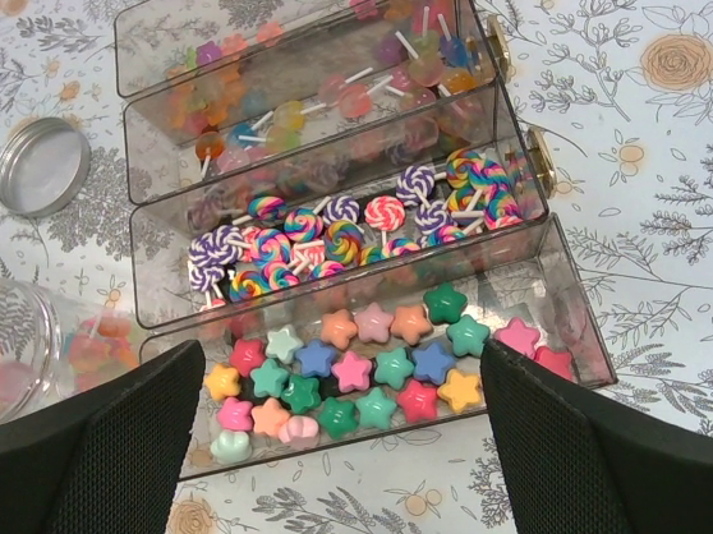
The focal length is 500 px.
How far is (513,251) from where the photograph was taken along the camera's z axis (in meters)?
0.269

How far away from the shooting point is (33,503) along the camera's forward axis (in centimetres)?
6.7

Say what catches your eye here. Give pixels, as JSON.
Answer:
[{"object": "clear glass jar", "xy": [32, 339]}, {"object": "clear divided box", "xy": [582, 320]}]

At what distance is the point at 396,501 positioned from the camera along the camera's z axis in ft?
0.901

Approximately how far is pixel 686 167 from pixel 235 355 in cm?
28.7

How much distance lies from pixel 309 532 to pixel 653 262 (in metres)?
0.245

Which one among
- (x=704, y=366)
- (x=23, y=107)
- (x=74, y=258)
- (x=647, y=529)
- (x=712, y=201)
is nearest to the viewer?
(x=647, y=529)

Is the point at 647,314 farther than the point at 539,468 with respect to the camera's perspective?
Yes

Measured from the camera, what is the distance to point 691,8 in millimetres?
316

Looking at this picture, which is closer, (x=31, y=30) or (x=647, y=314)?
(x=647, y=314)

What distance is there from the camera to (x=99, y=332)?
0.319 meters

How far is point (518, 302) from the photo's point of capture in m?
0.289

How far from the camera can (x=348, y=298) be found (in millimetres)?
284

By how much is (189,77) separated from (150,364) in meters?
0.257

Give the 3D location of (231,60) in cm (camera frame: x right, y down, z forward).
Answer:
(-7.8, -12.9, 31.7)

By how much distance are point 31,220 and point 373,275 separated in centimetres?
31.2

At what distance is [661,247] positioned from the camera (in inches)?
11.01

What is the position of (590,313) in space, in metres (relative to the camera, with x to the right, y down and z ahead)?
(0.100, 0.020, 0.216)
